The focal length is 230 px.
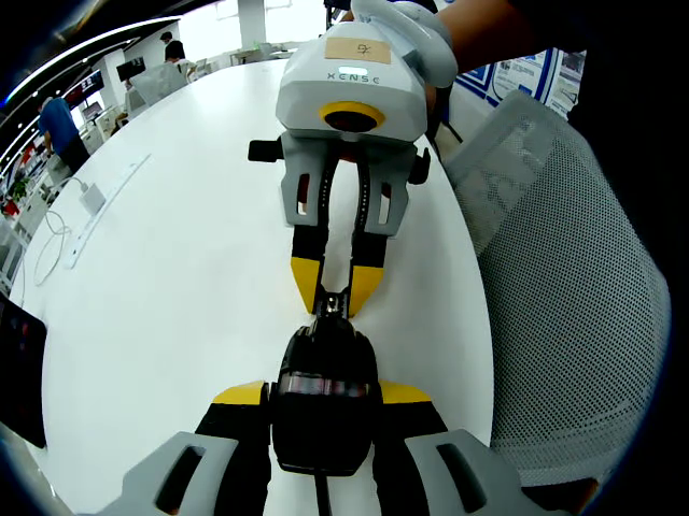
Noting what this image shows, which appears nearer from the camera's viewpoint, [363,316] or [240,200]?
[363,316]

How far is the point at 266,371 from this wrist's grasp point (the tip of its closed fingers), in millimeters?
71

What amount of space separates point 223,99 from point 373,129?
712 mm

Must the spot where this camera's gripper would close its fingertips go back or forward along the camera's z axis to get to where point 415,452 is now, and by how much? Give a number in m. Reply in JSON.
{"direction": "back", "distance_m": 0.067}

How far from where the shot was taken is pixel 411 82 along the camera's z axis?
0.062m

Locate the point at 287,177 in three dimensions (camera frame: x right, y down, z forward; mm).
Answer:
(-29, -61, 140)

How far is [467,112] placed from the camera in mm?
1249

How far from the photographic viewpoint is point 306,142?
133 millimetres

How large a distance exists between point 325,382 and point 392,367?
4.04 inches

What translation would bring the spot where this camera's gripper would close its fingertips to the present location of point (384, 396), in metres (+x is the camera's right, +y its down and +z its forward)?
(0.019, -0.005, -0.029)

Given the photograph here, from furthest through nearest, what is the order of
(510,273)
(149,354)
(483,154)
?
1. (483,154)
2. (510,273)
3. (149,354)

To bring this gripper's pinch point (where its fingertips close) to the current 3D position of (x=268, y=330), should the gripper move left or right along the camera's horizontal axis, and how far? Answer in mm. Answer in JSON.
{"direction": "left", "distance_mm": 55}

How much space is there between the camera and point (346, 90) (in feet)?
0.223

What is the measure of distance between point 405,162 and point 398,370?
15.1cm

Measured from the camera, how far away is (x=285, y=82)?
0.068 metres

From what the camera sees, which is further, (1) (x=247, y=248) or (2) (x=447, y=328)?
(1) (x=247, y=248)

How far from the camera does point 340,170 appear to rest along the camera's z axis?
282mm

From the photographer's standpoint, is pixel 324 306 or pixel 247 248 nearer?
pixel 324 306

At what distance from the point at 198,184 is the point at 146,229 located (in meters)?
0.097

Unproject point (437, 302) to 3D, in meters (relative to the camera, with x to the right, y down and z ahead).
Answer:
(0.096, 0.028, 0.193)

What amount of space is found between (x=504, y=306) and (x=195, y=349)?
308 mm

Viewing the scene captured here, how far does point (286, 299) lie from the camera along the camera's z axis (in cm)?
18.9

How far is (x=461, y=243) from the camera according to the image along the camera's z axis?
0.230m

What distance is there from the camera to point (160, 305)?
177 millimetres

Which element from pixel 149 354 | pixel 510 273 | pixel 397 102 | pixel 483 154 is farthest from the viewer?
pixel 483 154

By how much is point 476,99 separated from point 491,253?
1750mm

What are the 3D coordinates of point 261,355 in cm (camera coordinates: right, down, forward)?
(-5.5, 6.5, 16.4)
